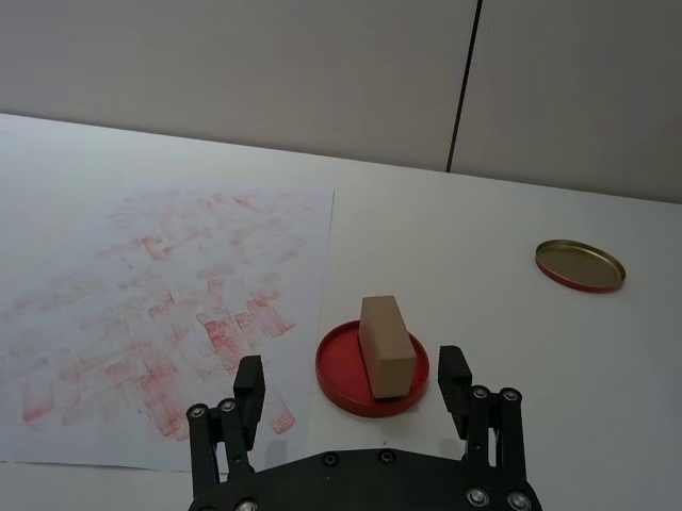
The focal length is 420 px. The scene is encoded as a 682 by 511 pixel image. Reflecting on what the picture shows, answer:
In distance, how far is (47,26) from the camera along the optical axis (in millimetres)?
487

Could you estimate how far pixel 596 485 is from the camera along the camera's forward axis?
19.0 centimetres

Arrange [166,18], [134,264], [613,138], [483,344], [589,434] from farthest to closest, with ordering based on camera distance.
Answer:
[166,18] > [613,138] > [134,264] > [483,344] > [589,434]

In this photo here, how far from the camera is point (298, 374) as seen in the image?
0.778 ft

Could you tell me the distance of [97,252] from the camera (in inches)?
12.69

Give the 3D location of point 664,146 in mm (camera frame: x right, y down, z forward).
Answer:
(313, -106, 402)

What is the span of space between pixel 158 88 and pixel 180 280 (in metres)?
0.310

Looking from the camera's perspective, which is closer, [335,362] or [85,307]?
[335,362]

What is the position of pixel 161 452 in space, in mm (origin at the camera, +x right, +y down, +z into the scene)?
(-84, 92, 194)

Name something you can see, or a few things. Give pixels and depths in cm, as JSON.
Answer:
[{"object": "stamp", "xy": [385, 346], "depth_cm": 20.2}]

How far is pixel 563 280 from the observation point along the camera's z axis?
0.308 m

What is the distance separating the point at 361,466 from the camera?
107 millimetres

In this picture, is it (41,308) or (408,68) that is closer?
(41,308)

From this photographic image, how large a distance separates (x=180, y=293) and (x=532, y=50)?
1.222 feet

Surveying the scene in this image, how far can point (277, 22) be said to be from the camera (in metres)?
0.425

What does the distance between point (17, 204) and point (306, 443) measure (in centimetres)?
35.1

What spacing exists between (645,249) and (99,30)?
60.3cm

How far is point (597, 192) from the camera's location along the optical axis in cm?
44.2
